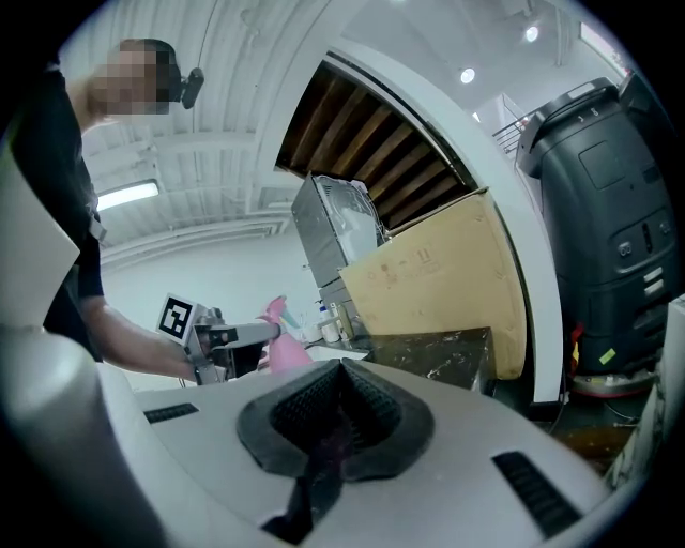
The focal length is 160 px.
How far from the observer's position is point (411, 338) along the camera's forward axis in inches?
16.60

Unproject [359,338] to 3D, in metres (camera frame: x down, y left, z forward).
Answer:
(0.247, -0.067, 0.620)

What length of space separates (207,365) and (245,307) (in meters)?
2.519

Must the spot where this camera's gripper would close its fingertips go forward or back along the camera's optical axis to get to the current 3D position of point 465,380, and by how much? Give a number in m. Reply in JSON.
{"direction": "forward", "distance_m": 0.071}

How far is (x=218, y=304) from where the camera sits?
2087 mm

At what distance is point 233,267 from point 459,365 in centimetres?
291.4

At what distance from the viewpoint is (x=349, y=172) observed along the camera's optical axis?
1.798m

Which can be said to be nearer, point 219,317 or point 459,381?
point 459,381

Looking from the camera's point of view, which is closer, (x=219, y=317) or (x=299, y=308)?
(x=219, y=317)

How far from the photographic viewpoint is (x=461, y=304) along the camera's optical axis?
319 mm

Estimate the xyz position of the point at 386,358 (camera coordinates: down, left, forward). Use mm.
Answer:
(201, -111, 369)

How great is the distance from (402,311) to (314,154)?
80.14 inches

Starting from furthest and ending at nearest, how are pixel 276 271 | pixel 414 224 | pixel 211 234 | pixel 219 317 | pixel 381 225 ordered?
pixel 276 271 → pixel 211 234 → pixel 381 225 → pixel 414 224 → pixel 219 317

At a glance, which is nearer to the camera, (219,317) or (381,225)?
(219,317)

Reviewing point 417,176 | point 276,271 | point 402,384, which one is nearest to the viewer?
point 402,384

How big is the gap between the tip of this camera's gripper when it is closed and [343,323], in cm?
54.9

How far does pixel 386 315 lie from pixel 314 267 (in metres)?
0.970

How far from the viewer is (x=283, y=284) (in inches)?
108.06

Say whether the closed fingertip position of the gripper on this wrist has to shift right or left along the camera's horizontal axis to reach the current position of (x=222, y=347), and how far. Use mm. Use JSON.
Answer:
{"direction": "left", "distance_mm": 183}

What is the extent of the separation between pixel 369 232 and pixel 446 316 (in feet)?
3.027

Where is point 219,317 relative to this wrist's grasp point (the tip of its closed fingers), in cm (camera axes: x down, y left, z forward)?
(2.1, 21.6, 14.4)

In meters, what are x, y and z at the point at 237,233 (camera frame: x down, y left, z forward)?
(-0.713, 1.736, 2.354)

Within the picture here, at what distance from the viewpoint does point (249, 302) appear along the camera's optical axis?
2.359m

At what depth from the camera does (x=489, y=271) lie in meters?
0.263

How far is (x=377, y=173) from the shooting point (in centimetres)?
177.1

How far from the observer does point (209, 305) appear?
2001mm

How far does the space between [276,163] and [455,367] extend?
2.391 meters
